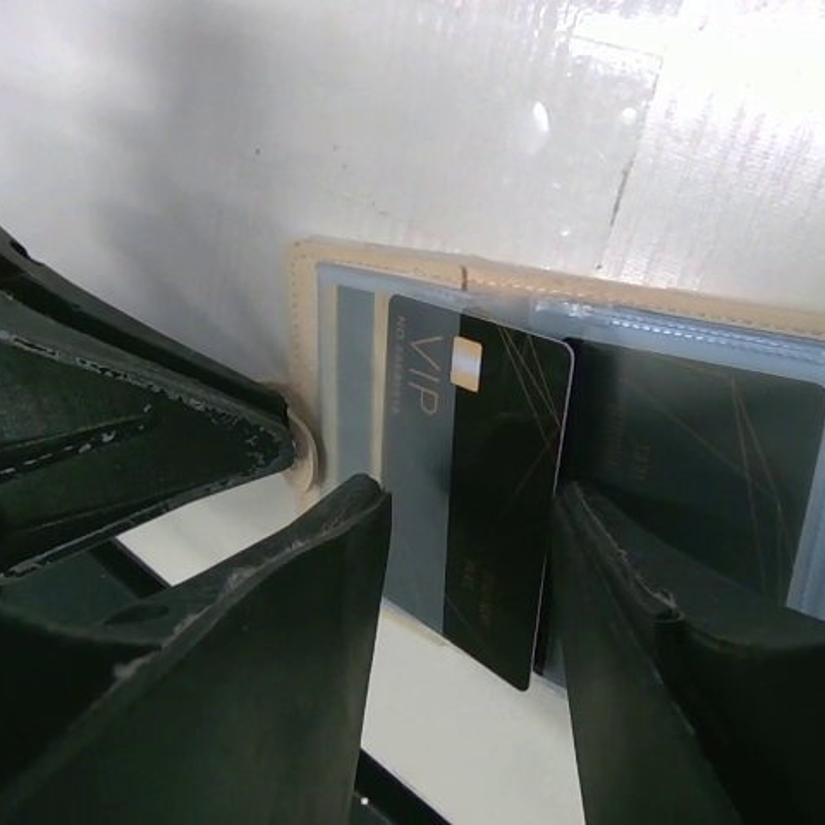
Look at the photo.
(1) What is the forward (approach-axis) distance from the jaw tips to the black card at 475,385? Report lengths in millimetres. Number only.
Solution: 21
